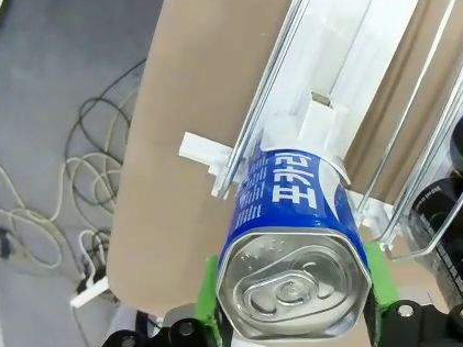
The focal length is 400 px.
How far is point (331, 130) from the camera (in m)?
0.22
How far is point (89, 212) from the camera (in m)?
1.28
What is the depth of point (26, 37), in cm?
107.4
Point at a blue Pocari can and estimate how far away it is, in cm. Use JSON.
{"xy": [293, 264], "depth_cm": 11.9}
